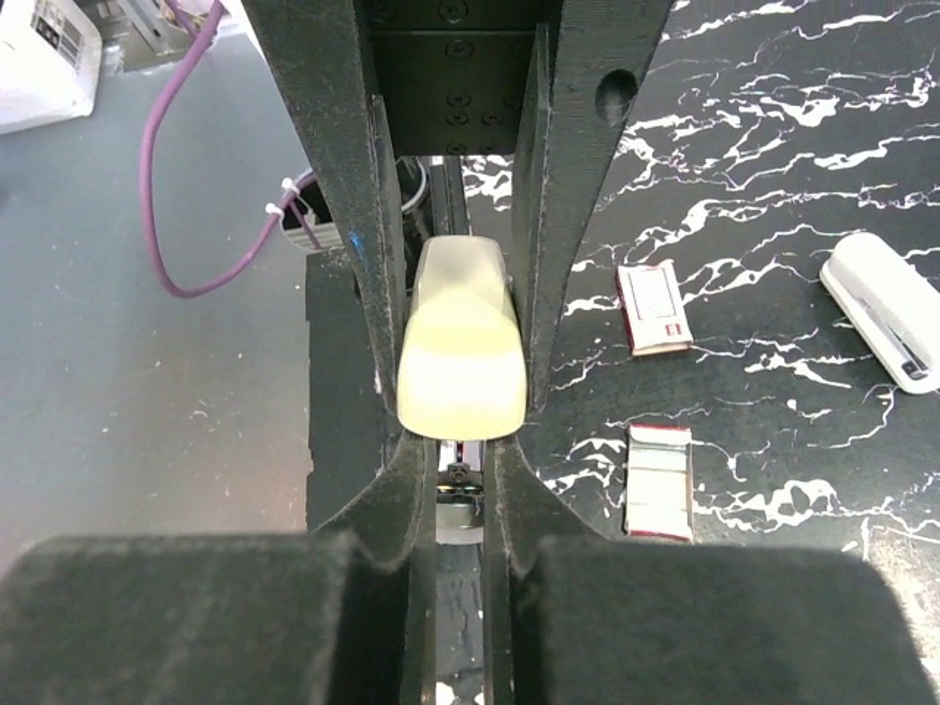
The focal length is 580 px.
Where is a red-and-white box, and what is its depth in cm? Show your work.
Location: (651, 300)
Edge pixels: (625, 313), (681, 301)
Span in pixels = √((681 - 625)² + (313 - 301)²) = 57 px
True span ≈ 4.0 cm
Depth = focal length × true span / span in pixels = 580 × 4.0 / 57 = 40.7 cm
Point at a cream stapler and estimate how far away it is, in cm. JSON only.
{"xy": [889, 301], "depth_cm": 35.0}
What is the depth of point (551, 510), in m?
0.087
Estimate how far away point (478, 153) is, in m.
0.172
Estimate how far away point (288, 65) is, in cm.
10.4
